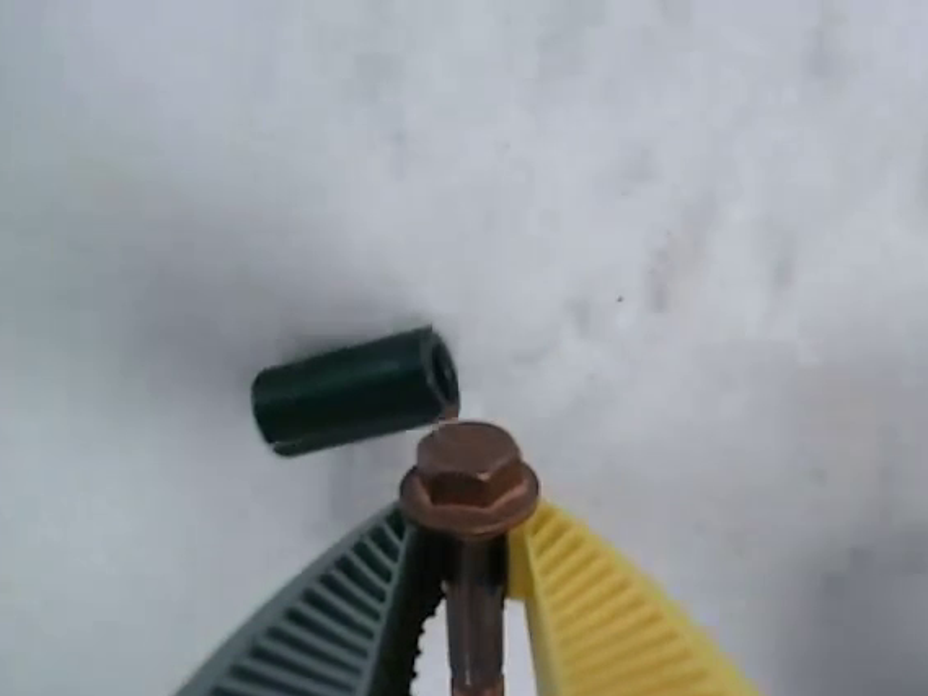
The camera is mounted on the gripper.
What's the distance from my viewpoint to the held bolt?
0.123 m
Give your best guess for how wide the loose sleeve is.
0.018 m
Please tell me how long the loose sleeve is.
0.039 m
